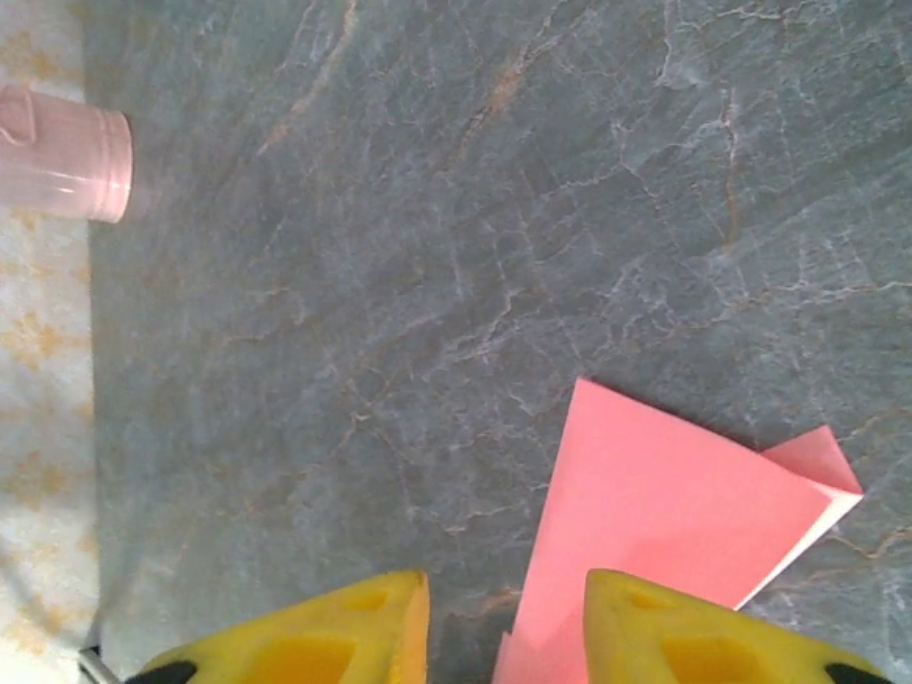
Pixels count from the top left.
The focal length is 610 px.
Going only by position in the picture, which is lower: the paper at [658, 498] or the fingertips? The fingertips
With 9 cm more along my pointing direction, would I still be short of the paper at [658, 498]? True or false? False
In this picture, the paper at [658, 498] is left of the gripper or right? right
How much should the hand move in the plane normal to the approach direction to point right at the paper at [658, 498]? 4.3 cm to the right / 3.6 cm down
